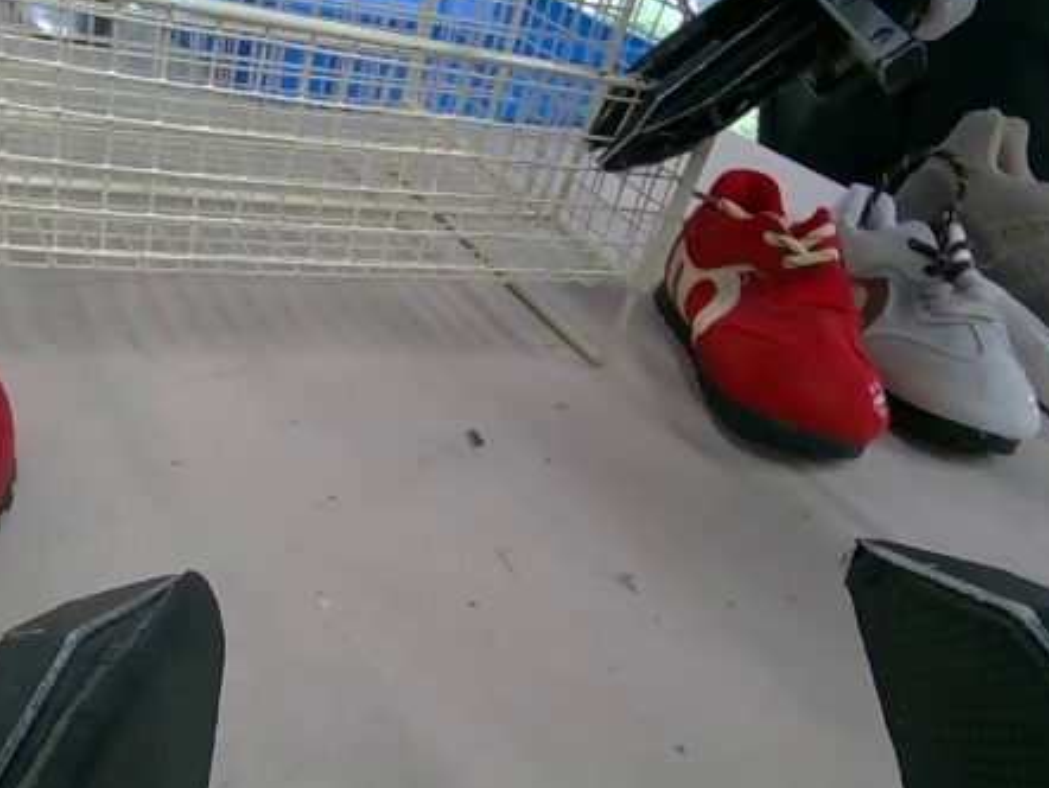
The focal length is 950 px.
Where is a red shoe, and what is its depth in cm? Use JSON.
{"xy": [755, 295], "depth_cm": 38.2}
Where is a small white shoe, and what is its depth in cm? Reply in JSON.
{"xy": [936, 333], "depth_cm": 39.9}
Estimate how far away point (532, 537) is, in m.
0.271
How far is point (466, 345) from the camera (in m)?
0.363
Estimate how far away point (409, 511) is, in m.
0.266
